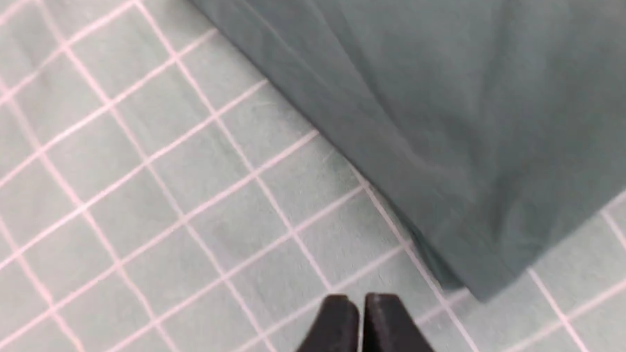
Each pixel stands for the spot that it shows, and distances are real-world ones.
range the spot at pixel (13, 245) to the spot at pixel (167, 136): 11.0 centimetres.
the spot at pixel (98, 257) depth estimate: 36.1 centimetres.
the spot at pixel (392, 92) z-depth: 32.9 centimetres.
